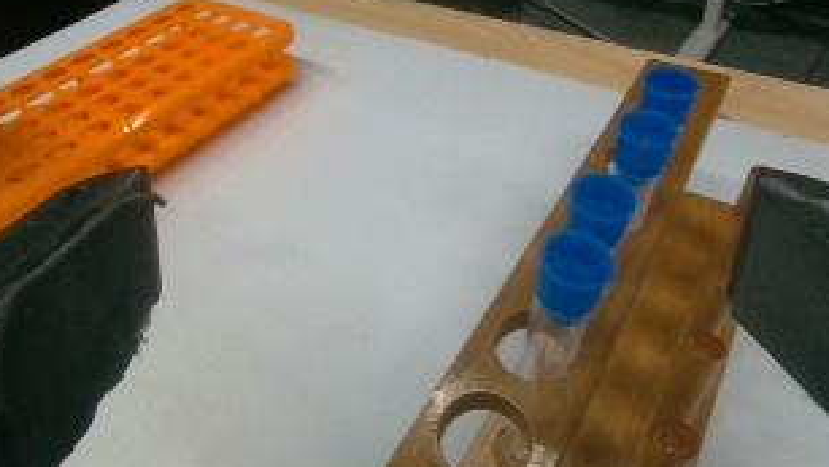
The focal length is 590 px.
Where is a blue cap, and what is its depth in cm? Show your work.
Location: (576, 271)
Edge pixels: (547, 311), (592, 238)
Size in pixels = sqrt((592 - 547)^2 + (311 - 238)^2) = 86 px
True size: about 2.0 cm
Depth = focal length * true size / size in pixels = 590 * 2.0 / 86 = 13.7 cm
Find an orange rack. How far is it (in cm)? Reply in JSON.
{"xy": [128, 103], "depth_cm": 36.0}
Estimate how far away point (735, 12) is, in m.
1.701
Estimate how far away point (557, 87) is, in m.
0.407
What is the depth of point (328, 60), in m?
0.471
